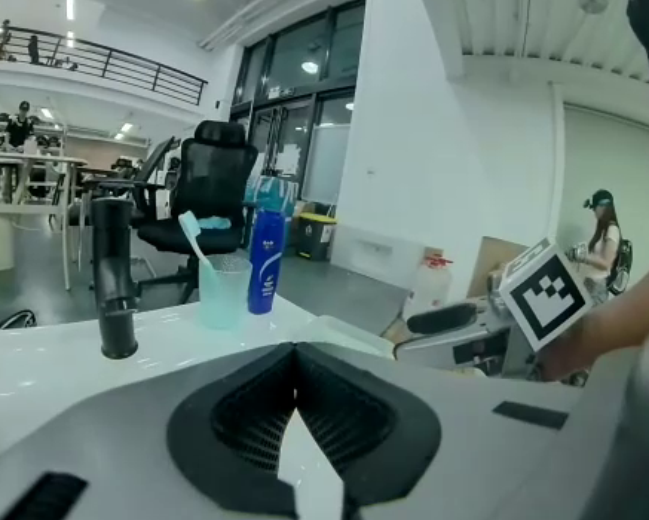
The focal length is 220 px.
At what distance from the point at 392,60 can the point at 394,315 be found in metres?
2.935

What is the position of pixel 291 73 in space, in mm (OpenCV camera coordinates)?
(-515, -3538, 3392)

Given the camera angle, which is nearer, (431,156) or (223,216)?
(223,216)

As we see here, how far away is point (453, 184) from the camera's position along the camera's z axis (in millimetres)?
2113

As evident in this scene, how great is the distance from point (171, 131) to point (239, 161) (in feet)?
18.270

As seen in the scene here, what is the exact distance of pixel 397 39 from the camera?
81.11 inches

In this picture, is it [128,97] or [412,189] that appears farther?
[128,97]

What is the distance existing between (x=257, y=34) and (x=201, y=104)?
2243 millimetres

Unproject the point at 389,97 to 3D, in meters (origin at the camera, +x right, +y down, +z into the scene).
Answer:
(0.850, -1.922, 2.288)

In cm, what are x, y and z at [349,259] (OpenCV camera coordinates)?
(29.9, -0.7, 266.2)

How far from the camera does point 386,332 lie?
1.569 meters

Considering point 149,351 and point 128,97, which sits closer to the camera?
point 149,351

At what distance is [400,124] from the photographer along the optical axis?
7.504 ft

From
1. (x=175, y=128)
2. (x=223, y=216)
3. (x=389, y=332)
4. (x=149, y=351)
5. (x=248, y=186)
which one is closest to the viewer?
(x=149, y=351)

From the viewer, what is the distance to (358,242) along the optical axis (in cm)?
259.2

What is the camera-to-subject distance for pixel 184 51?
3414 mm

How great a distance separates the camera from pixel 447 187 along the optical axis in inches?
84.64

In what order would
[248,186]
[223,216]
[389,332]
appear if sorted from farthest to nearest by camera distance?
[248,186] → [389,332] → [223,216]

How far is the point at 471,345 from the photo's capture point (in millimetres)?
195

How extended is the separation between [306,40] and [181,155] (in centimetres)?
407.1

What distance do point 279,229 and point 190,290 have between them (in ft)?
3.204

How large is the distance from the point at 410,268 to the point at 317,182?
1.936 meters

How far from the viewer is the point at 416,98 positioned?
2.137 meters
